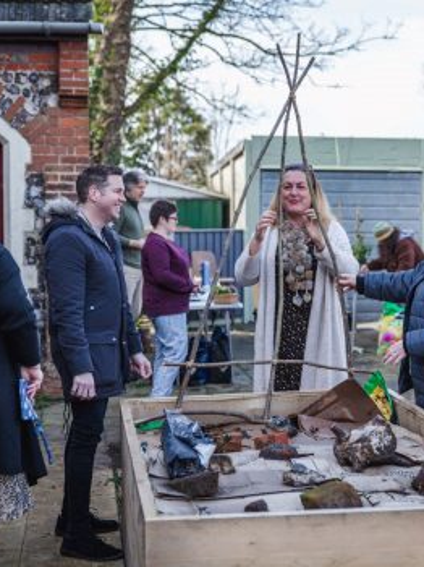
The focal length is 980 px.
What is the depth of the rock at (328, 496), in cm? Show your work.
Opposite edges: (299, 497), (360, 495)
Physical span ≈ 18.4 cm
Span in pixels = √((360 - 299)² + (497 - 495)²) = 61 px
Distance from the camera = focal length · physical span / span in pixels = 980 · 18.4 / 61 = 295.6 cm
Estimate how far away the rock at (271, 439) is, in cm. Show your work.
Opposite edges: (253, 442), (288, 435)
Physical span ≈ 14.5 cm
Span in pixels = √((288 - 253)² + (442 - 435)²) = 36 px
Distance from the camera = focal length · physical span / span in pixels = 980 · 14.5 / 36 = 394.7 cm
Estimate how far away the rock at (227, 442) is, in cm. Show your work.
Opposite edges: (214, 437), (244, 437)
Physical span ≈ 11.8 cm
Span in pixels = 244 - 214 = 30 px
Distance from the camera = focal length · physical span / span in pixels = 980 · 11.8 / 30 = 385.5 cm
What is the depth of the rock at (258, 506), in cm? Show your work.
Opposite edges: (243, 508), (268, 507)
Physical span ≈ 7.7 cm
Span in pixels = √((268 - 243)² + (508 - 507)²) = 25 px
Distance from the camera = focal length · physical span / span in pixels = 980 · 7.7 / 25 = 301.8 cm
